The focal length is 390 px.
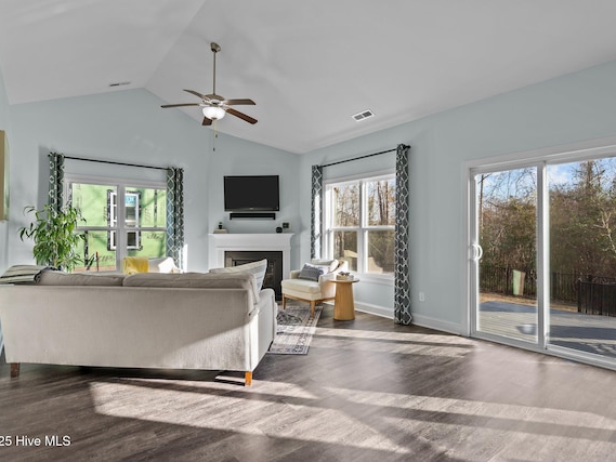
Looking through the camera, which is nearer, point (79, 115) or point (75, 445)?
point (75, 445)

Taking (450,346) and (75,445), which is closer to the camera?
(75,445)

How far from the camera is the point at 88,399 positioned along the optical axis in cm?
289

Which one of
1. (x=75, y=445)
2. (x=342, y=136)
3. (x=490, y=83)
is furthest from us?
(x=342, y=136)

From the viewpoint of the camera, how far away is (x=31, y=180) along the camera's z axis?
18.3 feet

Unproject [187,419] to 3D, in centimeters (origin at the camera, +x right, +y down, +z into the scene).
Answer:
(-79, 124, 258)

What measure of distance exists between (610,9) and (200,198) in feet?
20.3

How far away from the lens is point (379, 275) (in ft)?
19.5

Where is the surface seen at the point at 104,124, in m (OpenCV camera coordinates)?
(-3.20, -1.67, 6.21)

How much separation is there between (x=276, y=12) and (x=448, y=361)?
3816mm

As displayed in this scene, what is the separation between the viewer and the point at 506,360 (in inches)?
146

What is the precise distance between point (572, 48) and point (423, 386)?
10.5 feet

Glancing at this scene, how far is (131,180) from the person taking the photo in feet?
21.4

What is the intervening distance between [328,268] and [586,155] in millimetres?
3663

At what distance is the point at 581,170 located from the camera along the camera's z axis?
3699mm

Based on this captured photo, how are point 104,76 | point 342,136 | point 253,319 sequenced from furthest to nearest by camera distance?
point 342,136 > point 104,76 > point 253,319

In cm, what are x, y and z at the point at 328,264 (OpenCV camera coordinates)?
(34, 54, 624)

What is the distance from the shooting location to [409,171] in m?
5.31

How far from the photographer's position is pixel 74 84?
5326 mm

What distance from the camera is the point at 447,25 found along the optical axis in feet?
11.4

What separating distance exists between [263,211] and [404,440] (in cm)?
554

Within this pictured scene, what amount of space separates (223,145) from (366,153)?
2860mm
